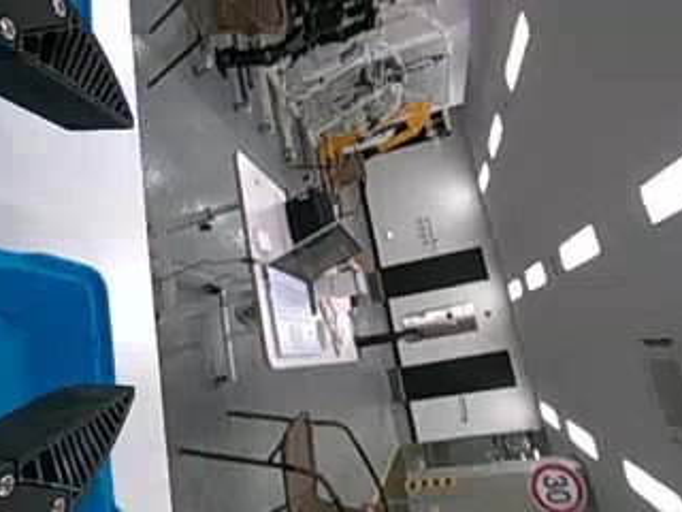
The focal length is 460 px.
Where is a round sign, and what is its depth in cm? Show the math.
Position in the image: (559, 489)
Edge pixels: (531, 487), (585, 487)
Size in pixels = 585 - 531 = 54 px
True size ≈ 45.1 cm
Distance from the camera = focal length · true size / size in pixels = 460 · 45.1 / 54 = 384.2 cm
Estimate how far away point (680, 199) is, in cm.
277.8
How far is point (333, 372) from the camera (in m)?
4.74
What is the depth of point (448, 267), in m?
8.79
